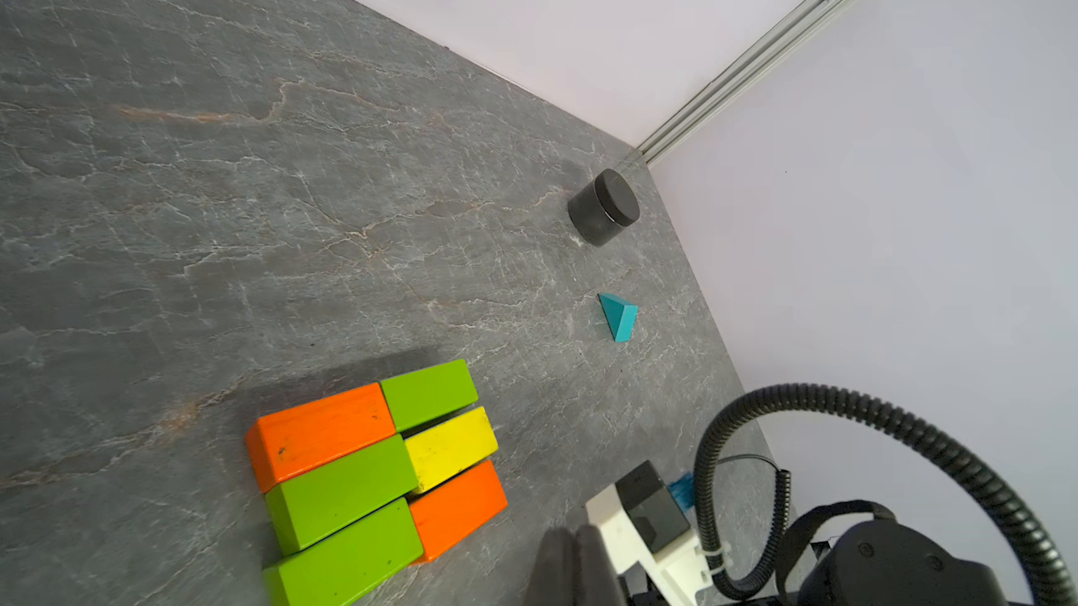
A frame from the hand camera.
For my lab report, what is the width of the yellow brick?
[1] 0.01 meters
[2] 0.06 meters
[3] 0.14 meters
[4] 0.03 meters
4

The teal triangle and the yellow brick: which of them is farther from the lens?
[1] the yellow brick
[2] the teal triangle
2

real length of the yellow brick?
[1] 0.03 meters
[2] 0.05 meters
[3] 0.02 meters
[4] 0.04 meters
2

